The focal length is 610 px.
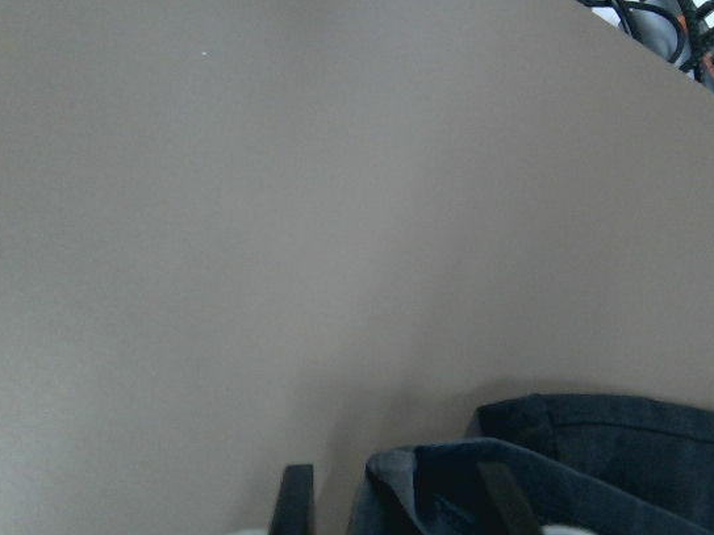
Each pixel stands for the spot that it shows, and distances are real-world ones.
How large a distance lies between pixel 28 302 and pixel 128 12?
0.385 ft

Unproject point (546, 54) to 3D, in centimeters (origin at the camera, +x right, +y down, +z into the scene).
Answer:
(9.0, -10.1, 29.4)

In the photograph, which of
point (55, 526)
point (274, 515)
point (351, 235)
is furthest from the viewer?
point (351, 235)

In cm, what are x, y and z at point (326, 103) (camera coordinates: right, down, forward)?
(-1.2, -6.8, 25.2)

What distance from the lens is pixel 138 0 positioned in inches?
9.34

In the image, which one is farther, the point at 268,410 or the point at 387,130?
the point at 387,130

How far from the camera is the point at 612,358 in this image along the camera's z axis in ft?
0.86

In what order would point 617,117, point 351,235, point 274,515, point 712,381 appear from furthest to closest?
point 617,117 > point 712,381 > point 351,235 > point 274,515

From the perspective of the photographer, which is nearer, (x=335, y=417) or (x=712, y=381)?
(x=335, y=417)

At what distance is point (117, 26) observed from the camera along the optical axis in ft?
0.76

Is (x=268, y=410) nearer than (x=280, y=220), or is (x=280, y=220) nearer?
(x=268, y=410)

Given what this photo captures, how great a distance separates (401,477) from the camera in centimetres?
20.5

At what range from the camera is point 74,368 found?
19.5 cm

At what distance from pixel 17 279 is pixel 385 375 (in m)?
0.13

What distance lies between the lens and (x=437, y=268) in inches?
9.78

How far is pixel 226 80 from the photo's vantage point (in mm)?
241

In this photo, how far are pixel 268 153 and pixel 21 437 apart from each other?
5.11 inches

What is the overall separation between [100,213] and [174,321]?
0.150 ft

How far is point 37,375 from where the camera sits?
191 mm

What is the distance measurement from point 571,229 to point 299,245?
0.409ft

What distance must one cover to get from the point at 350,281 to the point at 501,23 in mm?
150

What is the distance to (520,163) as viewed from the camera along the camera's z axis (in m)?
0.27

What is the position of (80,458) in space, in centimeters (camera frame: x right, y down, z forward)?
(-8.5, 5.9, 18.7)
